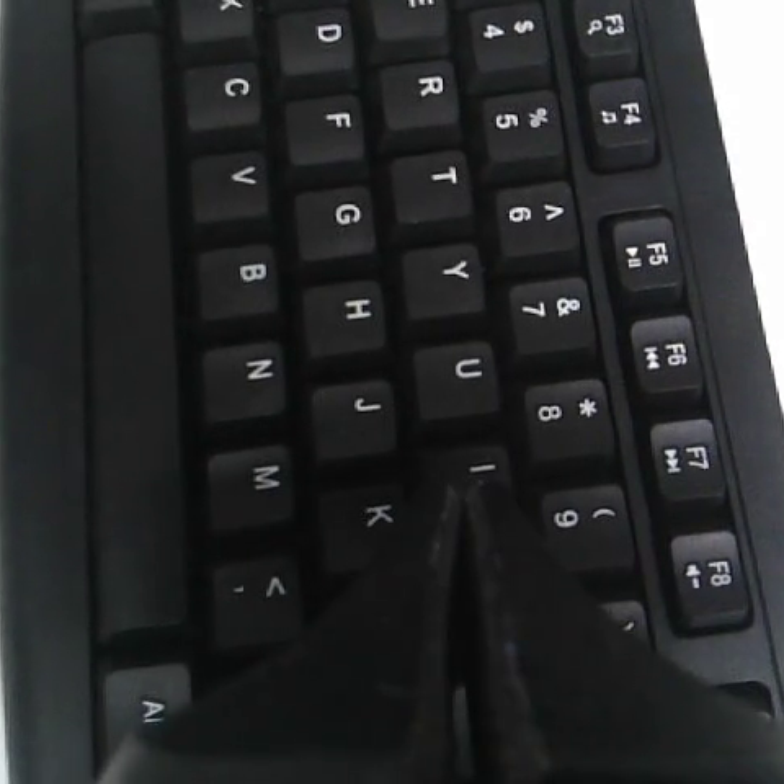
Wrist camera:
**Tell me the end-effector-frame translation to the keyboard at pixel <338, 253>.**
2.2cm left / 3.9cm up / 4.8cm forward

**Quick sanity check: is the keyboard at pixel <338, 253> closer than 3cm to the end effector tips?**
no

